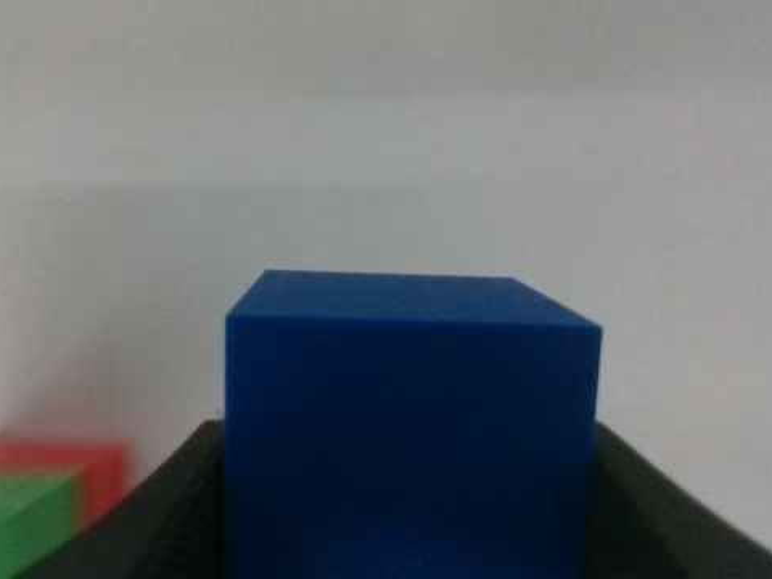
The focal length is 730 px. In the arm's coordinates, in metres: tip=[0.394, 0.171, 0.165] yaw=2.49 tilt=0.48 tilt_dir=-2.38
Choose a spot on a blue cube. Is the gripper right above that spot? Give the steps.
Blue cube: at (412, 378)
Where the gripper would land: (388, 489)
Gap right in the picture ≈ 0.002 m
Gap up in the picture ≈ 0.018 m
Picture right, in the arm's axes = (cos(yaw), sin(yaw)) = (cos(2.49), sin(2.49)) = (-0.795, 0.606)
Picture up, in the arm's axes = (-sin(yaw), cos(yaw)) = (-0.606, -0.795)
Move = gap right × picture right + gap up × picture up = 0.002 × (-0.795, 0.606) + 0.018 × (-0.606, -0.795) = (-0.012, -0.013) m
Goal = tip + move = (0.394, 0.171) + (-0.012, -0.013) = (0.382, 0.158) m
Distance to move = √((-0.012)² + (-0.013)²) = 0.018 m
Lined up (within 0.02 m)? 0.018 < 0.02, so yes
